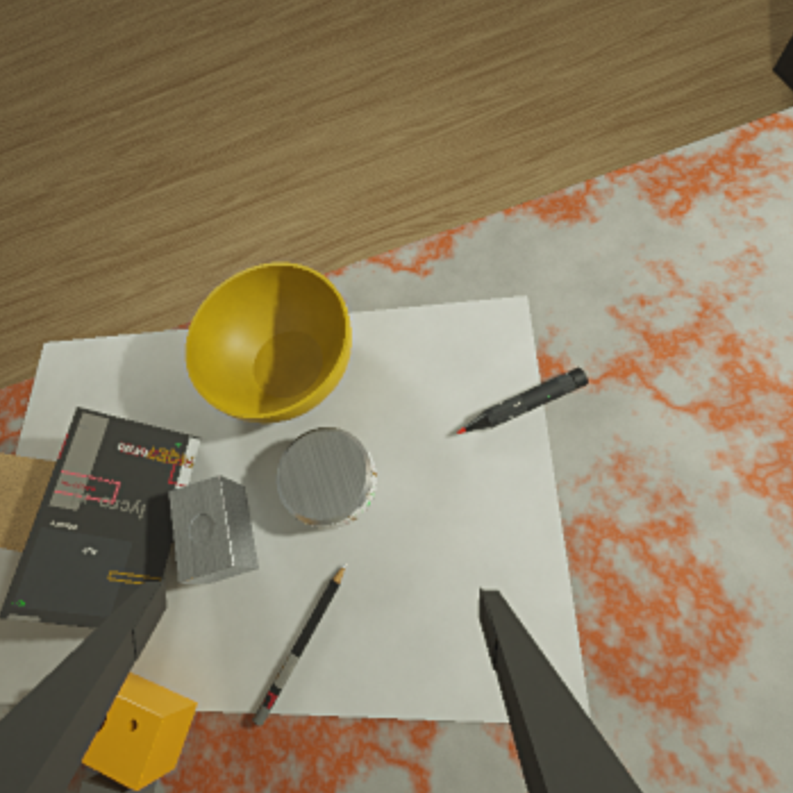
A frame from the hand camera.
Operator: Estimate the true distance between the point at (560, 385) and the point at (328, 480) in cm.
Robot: 21.7
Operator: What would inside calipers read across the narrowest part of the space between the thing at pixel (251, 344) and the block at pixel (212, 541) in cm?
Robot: 5.0
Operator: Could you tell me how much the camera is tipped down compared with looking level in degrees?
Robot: 69
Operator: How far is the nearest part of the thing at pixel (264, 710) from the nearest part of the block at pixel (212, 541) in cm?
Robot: 6.2
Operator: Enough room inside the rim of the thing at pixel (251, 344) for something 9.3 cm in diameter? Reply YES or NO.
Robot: YES.
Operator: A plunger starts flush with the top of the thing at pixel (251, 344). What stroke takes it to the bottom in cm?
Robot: 6.5
